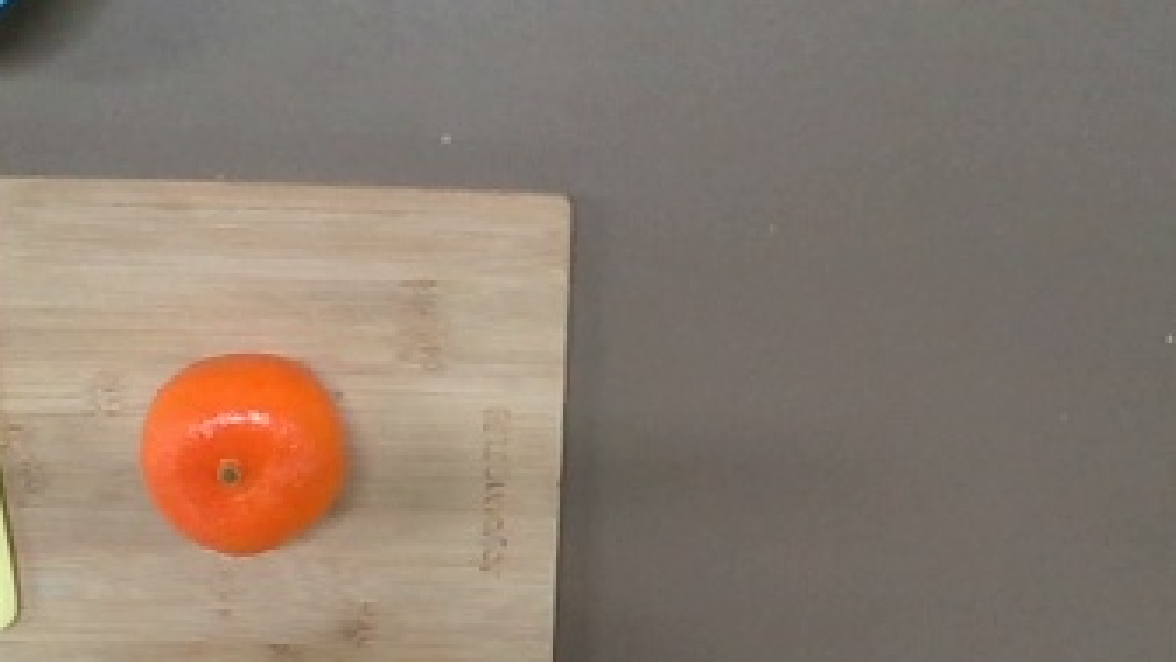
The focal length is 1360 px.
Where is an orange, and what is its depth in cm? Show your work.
Pixel: (243, 446)
Edges: (141, 455), (348, 455)
Apparent size = 348 - 141 = 207 px
True size: about 7.4 cm
Depth = focal length * true size / apparent size = 1360 * 7.4 / 207 = 48.6 cm
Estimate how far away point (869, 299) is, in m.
0.55
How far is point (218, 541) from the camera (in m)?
0.49
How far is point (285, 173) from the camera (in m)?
0.53
